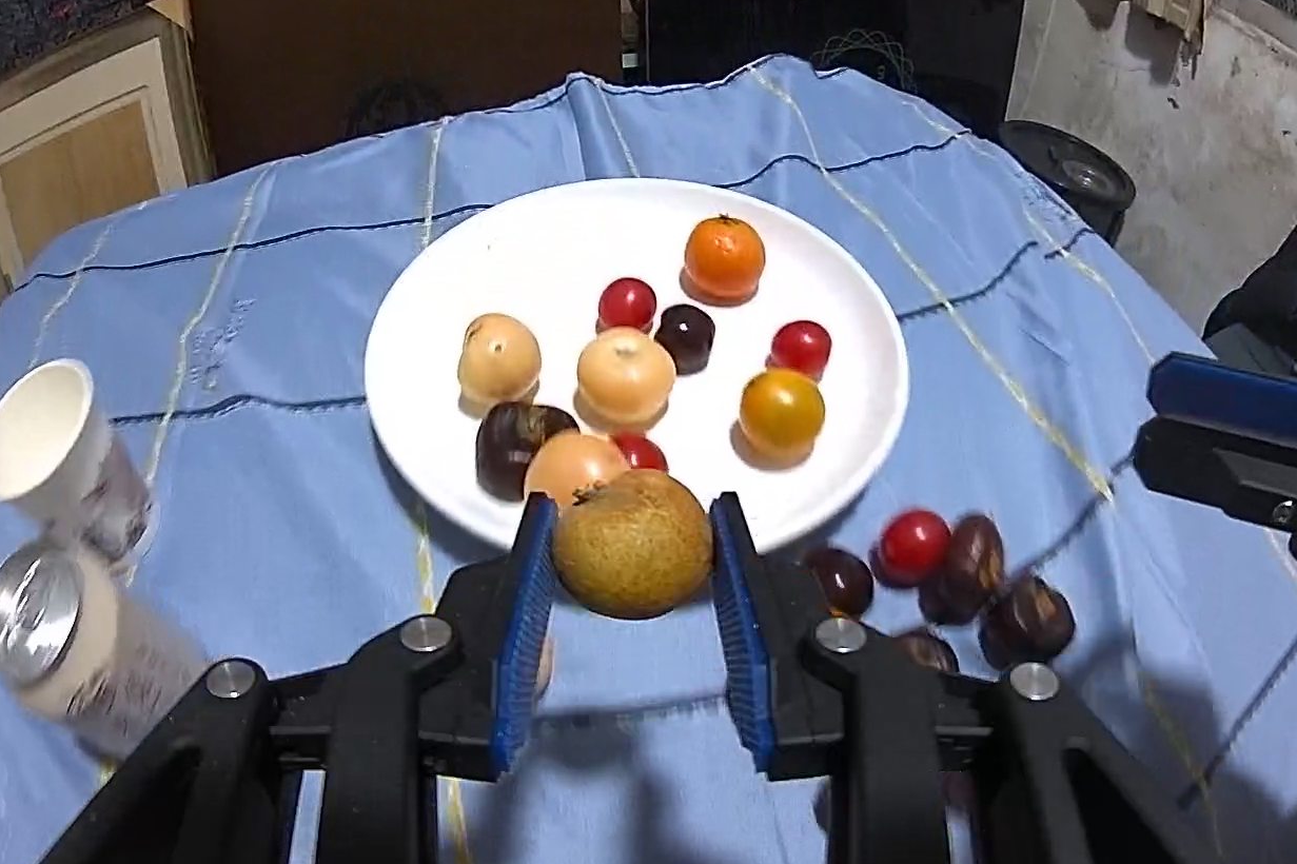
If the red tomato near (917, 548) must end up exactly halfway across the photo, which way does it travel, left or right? Left.
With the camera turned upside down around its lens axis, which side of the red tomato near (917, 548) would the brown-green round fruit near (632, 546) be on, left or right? Right.
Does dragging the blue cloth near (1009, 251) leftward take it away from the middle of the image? No.
